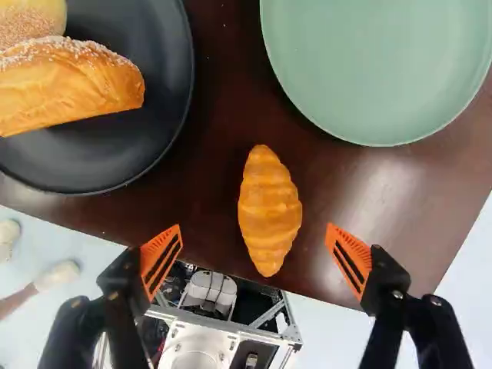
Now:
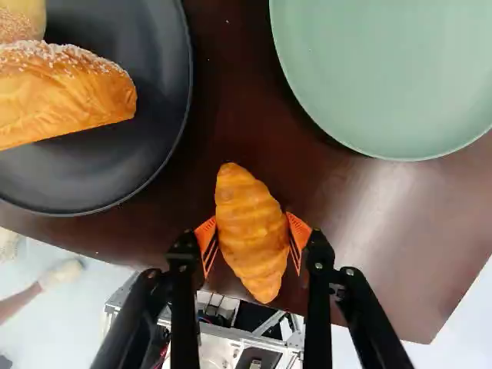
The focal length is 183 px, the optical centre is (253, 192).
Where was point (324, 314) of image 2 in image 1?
on the gripper
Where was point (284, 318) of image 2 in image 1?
[280, 313]
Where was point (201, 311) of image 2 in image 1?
[197, 307]
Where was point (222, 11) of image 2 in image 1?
[220, 16]
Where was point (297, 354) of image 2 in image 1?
[293, 346]
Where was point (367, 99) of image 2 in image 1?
[346, 93]
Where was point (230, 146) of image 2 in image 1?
[226, 134]
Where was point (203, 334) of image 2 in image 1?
[200, 327]
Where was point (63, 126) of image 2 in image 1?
[82, 110]
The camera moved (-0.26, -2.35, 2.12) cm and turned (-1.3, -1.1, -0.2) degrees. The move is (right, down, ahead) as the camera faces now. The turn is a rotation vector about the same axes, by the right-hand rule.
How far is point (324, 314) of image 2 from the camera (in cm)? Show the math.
Same point in image 1: it moves with the camera, so can't triangulate
Estimated depth ≈ 9.5 cm
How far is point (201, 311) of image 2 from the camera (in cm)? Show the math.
Same point in image 1: (197, 307)
Lens distortion: small
Corrected for the turn = (197, 307) rotated by (1.3, 1.1, 0.2) degrees = (201, 300)
Disparity in y = 300 - 311 = -11 px
Pixels from centre = 300 - 192 = 108 px
Depth = (focal length * move down - pixels from centre * move ahead) / disparity = (183 * (-2.35) - 108 * 2.12) / (-11) = (-430.05 - 228.96) / (-11) = -659.01 / (-11) = 59.9 cm
